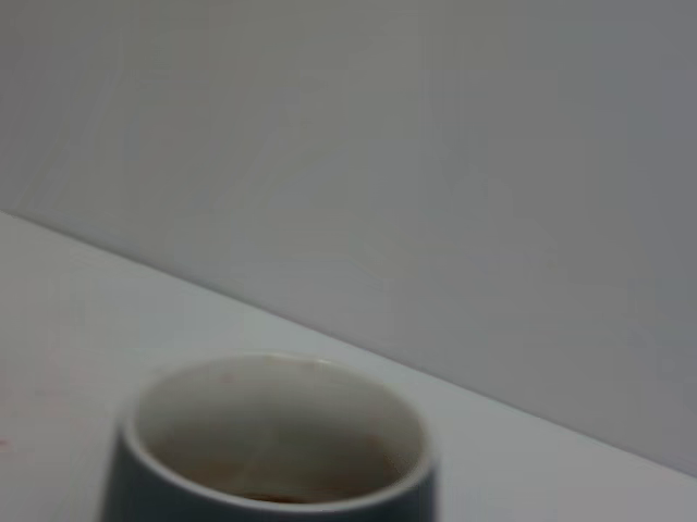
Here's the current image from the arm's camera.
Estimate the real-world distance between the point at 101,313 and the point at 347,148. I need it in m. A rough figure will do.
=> 0.20 m
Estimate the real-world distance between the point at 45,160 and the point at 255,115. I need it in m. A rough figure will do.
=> 0.25 m
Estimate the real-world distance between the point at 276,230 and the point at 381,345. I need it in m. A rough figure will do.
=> 0.11 m
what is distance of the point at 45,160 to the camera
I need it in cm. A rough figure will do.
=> 59 cm
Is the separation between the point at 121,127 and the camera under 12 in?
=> no
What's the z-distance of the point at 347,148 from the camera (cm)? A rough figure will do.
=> 42 cm
